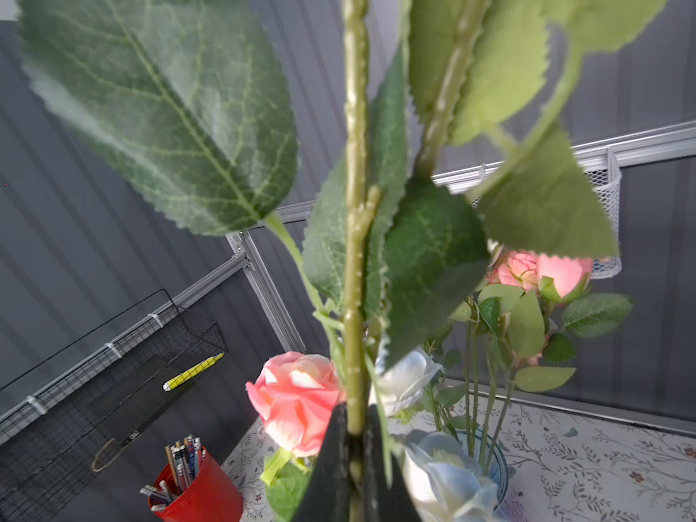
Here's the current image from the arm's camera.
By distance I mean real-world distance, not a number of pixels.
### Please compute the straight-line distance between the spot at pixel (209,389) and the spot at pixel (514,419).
Estimated: 72.6 centimeters.

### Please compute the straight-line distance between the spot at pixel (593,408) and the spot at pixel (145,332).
Estimated: 92.1 centimeters.

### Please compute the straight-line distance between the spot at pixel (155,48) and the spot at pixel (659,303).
Estimated: 63.3 centimeters.

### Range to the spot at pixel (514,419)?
Approximately 57.6 centimeters.

